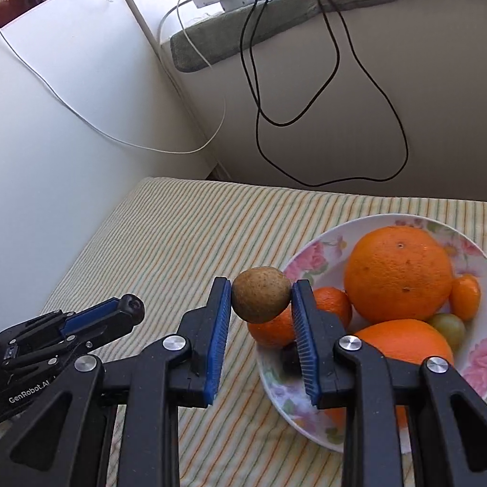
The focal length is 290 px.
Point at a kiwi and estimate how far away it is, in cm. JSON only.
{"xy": [259, 289], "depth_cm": 11.5}
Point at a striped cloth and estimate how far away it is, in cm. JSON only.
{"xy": [217, 231], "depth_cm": 32.8}
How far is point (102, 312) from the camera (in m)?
0.185
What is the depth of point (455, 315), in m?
0.147
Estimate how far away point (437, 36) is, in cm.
26.3
